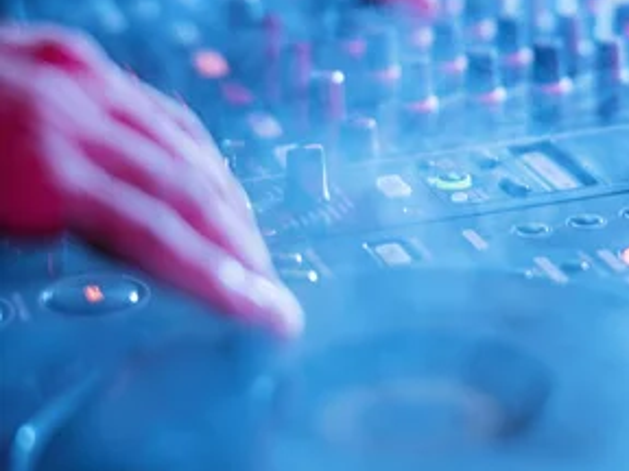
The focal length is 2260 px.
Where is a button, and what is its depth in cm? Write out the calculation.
Position in the image: (95, 295)
Edges: (42, 297), (147, 291)
Apparent size = √((147 - 42)² + (297 - 291)²) = 105 px
Actual size ≈ 3.3 cm
Distance = focal length · actual size / apparent size = 2260 · 3.3 / 105 = 71.0 cm
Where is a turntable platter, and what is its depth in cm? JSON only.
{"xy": [413, 469], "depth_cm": 60.1}
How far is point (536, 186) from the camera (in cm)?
79.4
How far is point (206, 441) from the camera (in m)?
0.619
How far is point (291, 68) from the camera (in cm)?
88.3
